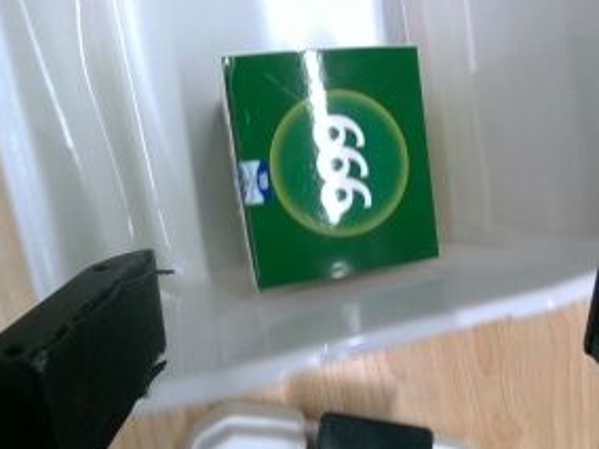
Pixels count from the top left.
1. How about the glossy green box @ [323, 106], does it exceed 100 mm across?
No.
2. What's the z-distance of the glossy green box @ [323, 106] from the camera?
Approximately 0.166 m.
